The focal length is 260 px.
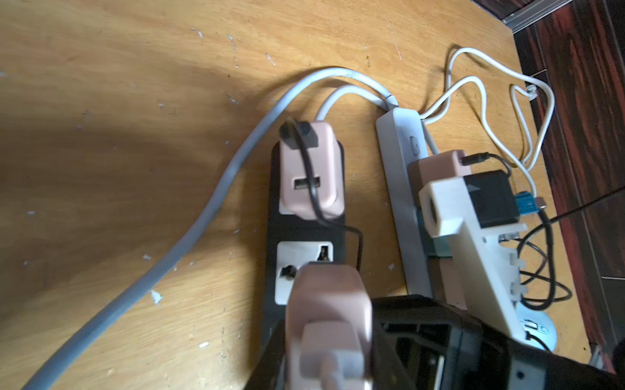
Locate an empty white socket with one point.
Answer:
(304,265)

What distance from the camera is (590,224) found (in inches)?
21.08

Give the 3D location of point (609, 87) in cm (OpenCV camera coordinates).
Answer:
(61.0, -20.8, 49.1)

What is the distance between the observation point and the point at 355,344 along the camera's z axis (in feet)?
0.233

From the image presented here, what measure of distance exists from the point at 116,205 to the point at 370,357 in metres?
0.146

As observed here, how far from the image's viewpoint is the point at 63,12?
14.2cm

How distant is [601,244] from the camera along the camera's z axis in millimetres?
524

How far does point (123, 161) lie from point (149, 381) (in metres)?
0.112

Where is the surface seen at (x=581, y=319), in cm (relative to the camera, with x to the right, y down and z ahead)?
(57.2, 24.8, 52.9)

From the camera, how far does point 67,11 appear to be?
0.144 m

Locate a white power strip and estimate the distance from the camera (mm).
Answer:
(394, 159), 248 mm

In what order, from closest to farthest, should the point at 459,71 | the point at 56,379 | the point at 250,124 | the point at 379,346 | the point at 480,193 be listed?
the point at 379,346
the point at 56,379
the point at 480,193
the point at 250,124
the point at 459,71

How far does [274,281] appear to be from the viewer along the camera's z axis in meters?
0.159

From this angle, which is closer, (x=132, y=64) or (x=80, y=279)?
(x=80, y=279)

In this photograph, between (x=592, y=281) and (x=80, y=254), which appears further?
(x=592, y=281)

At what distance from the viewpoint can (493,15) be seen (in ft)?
1.840

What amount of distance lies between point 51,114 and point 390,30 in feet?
1.074

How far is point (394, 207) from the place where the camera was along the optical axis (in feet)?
0.834

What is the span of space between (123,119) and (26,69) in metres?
0.043
